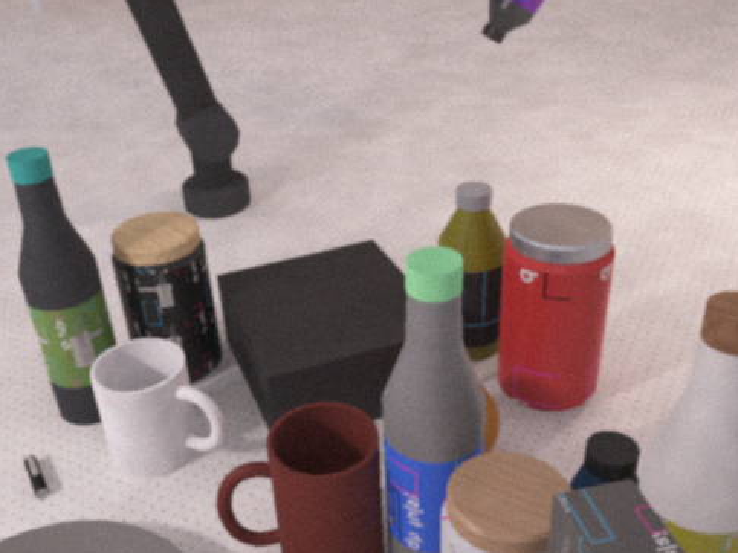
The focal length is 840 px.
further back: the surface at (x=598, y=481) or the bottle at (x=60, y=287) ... bottle at (x=60, y=287)
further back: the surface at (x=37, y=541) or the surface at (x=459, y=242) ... surface at (x=459, y=242)
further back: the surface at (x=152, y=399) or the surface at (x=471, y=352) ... surface at (x=471, y=352)
